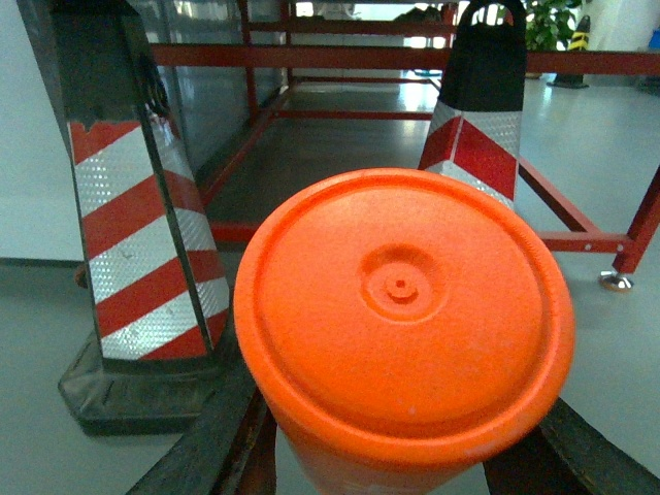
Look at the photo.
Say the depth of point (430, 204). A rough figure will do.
roughly 7 cm

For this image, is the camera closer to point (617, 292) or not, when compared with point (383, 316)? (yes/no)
no

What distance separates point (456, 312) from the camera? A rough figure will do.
roughly 6 cm

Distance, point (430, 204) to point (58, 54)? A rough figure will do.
roughly 64 cm

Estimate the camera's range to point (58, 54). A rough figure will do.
roughly 53 cm

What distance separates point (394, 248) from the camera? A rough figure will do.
roughly 6 cm

